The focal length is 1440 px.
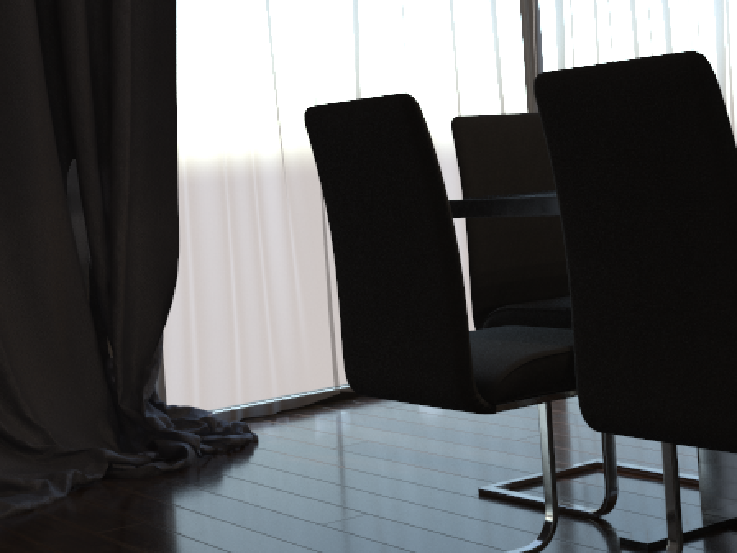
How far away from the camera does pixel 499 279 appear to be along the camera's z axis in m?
3.68

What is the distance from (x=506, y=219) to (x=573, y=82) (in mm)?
1617

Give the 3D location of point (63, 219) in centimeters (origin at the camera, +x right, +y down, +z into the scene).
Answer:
(-93, -18, 459)

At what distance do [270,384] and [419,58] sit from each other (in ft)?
4.59

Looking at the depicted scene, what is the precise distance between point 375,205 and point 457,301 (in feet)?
0.83

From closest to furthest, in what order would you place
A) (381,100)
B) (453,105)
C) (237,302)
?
(381,100), (237,302), (453,105)

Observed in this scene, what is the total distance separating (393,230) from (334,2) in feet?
9.67

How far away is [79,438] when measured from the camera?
180 inches

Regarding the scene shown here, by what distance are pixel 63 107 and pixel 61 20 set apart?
293 millimetres

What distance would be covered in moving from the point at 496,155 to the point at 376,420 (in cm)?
151

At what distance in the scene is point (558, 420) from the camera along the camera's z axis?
4.64m

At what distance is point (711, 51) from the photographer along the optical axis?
264 inches

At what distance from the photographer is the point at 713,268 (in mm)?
1950

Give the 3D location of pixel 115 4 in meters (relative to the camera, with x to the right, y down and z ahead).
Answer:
(-0.79, -0.86, 4.61)

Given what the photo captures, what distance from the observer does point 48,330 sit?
15.0 ft

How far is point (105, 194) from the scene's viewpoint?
4749 millimetres

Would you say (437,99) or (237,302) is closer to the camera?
(237,302)

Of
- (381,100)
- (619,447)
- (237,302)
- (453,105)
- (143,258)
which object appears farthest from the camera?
(453,105)

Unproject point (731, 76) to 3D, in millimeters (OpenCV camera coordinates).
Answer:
(1749, -964, 6790)

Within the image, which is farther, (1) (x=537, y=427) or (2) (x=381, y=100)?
(1) (x=537, y=427)

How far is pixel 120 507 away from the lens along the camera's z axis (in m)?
3.95

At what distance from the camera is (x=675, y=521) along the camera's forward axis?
9.14 ft

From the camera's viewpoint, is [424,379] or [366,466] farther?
[366,466]
